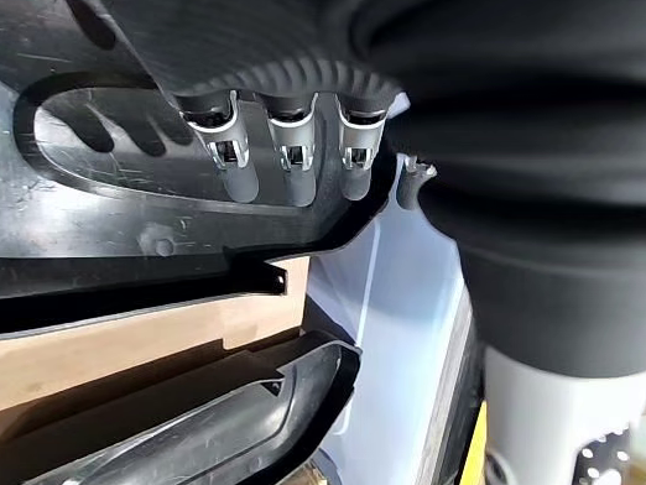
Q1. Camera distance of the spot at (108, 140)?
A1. ~8.0 inches

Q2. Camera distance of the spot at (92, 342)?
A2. ~9.0 inches

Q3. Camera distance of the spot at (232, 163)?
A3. ~6.1 inches

